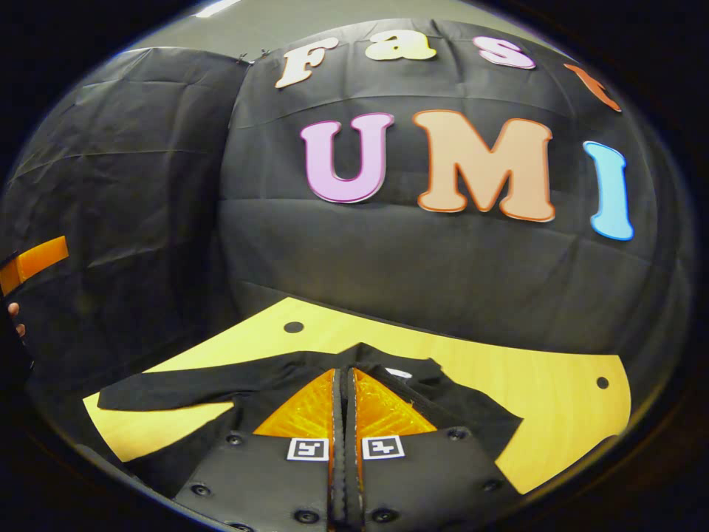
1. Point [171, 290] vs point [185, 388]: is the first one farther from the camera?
Yes.
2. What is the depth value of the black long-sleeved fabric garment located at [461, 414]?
295mm.
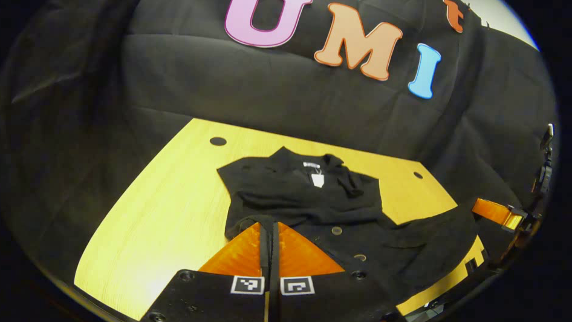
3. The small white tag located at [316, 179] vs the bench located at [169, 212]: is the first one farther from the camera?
Yes.
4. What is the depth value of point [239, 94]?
656mm.
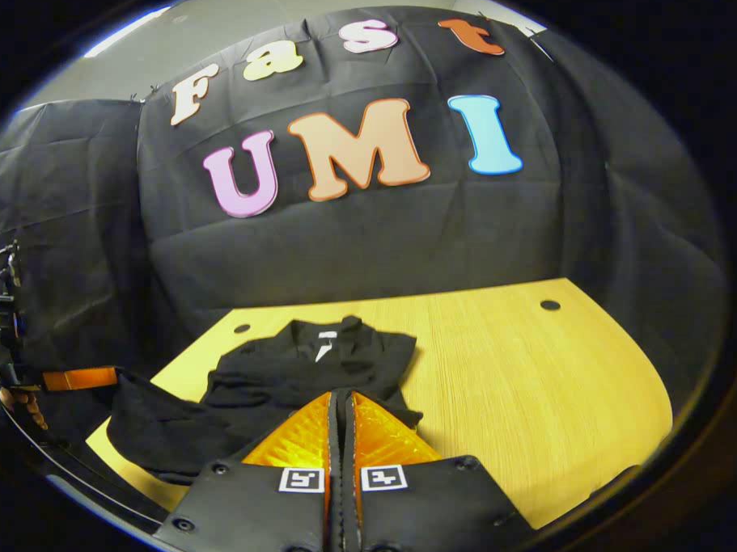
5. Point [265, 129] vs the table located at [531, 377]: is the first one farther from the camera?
Yes.
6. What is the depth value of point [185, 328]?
1060mm.
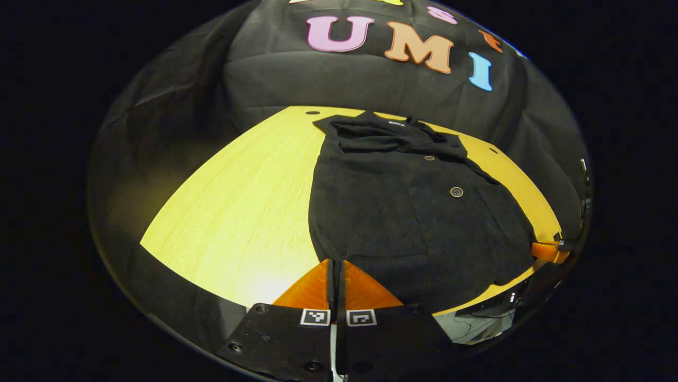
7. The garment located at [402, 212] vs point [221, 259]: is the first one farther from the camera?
Yes.
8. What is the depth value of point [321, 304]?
75mm.
